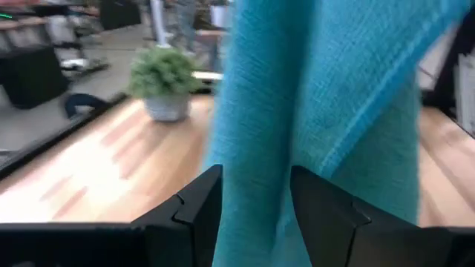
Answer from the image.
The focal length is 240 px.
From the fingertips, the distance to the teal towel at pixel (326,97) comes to 4.4 cm.
